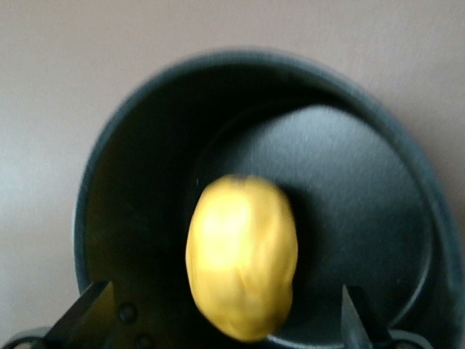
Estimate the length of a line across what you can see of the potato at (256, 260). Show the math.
Actual span: about 5.7 cm
Edge pixels: (185, 251), (295, 265)
Apparent span = sqrt((295 - 185)^2 + (265 - 251)^2) = 111 px
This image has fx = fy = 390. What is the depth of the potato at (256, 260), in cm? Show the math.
Depth = focal length * actual span / apparent span = 390 * 5.7 / 111 = 20.0 cm
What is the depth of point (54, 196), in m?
0.325
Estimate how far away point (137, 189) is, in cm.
22.5
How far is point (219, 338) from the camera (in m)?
0.225
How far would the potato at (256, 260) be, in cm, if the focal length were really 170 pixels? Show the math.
Depth = focal length * actual span / apparent span = 170 * 5.7 / 111 = 8.7 cm
